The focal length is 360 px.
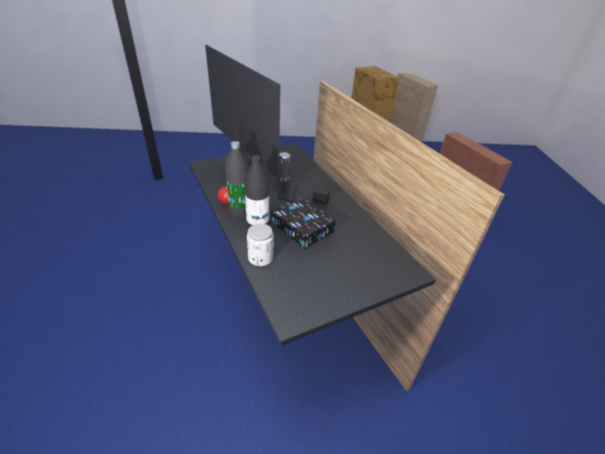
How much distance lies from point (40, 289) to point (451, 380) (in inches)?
99.35

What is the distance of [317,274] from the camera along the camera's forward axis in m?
1.27

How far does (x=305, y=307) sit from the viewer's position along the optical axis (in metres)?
1.16

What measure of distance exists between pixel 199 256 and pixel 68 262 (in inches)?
34.31

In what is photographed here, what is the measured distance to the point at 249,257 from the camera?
129.0cm

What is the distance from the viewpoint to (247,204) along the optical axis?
4.476 ft

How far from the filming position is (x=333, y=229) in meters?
1.44

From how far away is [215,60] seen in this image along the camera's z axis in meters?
1.60

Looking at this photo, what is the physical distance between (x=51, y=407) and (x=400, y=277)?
176.4 centimetres

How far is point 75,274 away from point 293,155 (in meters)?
1.68

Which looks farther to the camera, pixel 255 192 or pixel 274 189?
pixel 274 189

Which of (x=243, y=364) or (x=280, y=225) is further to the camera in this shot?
(x=243, y=364)

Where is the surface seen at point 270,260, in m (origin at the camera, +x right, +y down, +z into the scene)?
(-0.115, 0.121, 1.294)

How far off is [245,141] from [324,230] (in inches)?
22.60

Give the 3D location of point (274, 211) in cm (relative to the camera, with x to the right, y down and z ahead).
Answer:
(-11.0, -6.2, 144.2)

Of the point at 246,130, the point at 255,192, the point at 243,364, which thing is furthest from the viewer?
the point at 243,364

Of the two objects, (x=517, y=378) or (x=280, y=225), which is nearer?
(x=280, y=225)

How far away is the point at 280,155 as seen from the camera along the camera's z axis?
166.0 centimetres

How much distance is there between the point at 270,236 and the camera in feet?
4.04

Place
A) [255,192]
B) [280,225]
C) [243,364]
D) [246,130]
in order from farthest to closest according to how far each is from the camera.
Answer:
[243,364], [246,130], [280,225], [255,192]

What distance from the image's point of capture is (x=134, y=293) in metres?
2.30

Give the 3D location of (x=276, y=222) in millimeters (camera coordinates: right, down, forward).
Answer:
(-105, -17, 1455)

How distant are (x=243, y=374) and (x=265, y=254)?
0.98m
